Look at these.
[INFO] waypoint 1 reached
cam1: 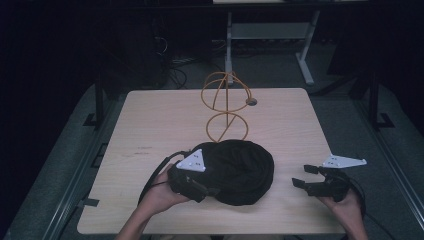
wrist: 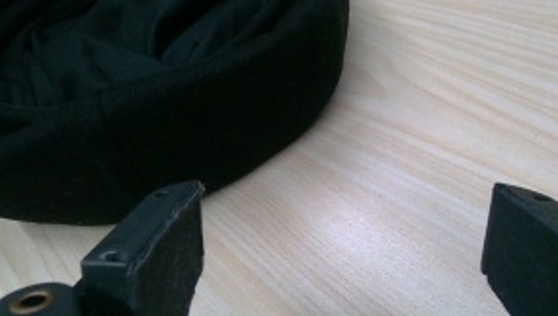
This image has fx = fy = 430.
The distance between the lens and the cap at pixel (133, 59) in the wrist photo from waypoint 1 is 19.3 cm.
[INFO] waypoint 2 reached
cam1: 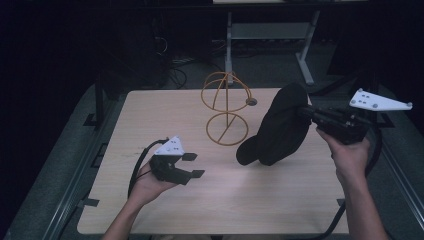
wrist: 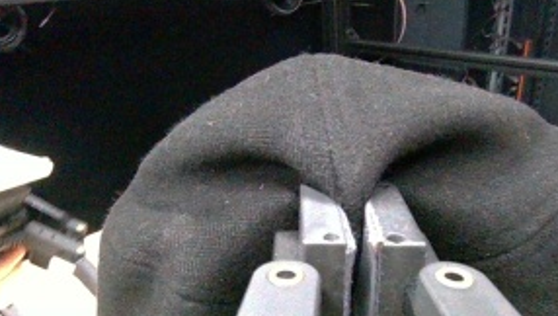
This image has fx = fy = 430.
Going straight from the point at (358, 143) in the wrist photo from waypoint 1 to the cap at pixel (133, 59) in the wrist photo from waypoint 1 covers 10.7 cm.
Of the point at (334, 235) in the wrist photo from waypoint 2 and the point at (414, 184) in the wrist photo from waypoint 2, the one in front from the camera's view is the point at (334, 235) in the wrist photo from waypoint 2.
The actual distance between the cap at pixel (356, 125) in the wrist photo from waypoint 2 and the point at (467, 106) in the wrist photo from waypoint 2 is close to 3.1 cm.
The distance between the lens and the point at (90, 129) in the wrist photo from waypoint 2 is 122.2 cm.
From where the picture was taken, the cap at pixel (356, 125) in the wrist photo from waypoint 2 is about 11.0 cm away.
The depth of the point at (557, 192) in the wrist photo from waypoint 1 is 15.4 cm.
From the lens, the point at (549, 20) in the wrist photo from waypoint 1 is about 21.5 cm away.
